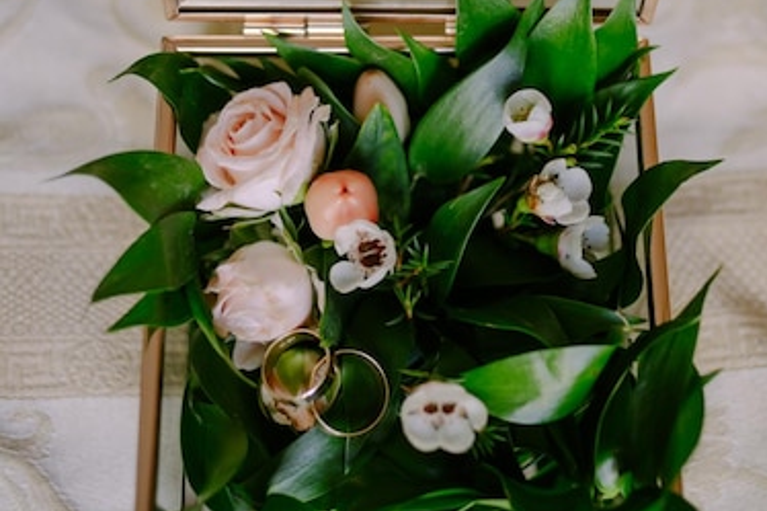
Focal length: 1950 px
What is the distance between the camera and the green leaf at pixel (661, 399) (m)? about 0.371 meters
